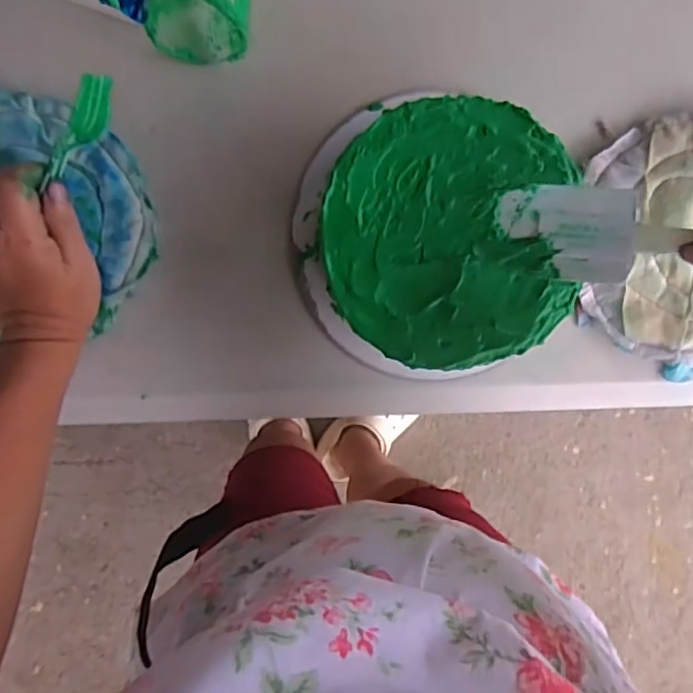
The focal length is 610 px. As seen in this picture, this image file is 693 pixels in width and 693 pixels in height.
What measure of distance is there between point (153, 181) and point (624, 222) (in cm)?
29.5

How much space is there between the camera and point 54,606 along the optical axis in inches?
45.98

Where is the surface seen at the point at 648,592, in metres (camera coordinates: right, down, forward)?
(0.585, 0.472, 1.210)

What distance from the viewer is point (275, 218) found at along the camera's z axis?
1.365 feet

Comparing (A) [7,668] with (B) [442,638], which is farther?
(A) [7,668]

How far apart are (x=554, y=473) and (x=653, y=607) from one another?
0.332 metres

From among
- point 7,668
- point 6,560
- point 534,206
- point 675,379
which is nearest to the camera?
point 534,206

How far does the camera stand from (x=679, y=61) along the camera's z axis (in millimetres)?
396

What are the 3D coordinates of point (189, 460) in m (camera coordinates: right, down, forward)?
(-0.295, 0.212, 1.185)

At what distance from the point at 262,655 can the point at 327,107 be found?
0.324m

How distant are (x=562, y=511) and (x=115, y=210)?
105.8cm

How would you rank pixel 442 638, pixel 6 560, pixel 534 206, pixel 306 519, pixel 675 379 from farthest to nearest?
1. pixel 306 519
2. pixel 675 379
3. pixel 6 560
4. pixel 534 206
5. pixel 442 638

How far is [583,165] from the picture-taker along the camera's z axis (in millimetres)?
405

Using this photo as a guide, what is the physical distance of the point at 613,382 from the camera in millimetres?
440

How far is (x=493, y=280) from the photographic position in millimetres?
338

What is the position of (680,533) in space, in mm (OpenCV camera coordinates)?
(649, 361, 1204)

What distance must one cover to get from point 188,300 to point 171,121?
4.78 inches

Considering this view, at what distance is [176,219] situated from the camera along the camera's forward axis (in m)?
0.413

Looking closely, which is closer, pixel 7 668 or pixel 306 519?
pixel 306 519

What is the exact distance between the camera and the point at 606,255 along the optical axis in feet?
0.976

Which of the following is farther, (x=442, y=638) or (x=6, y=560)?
(x=6, y=560)

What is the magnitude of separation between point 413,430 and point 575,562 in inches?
16.04

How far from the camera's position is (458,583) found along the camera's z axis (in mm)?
320
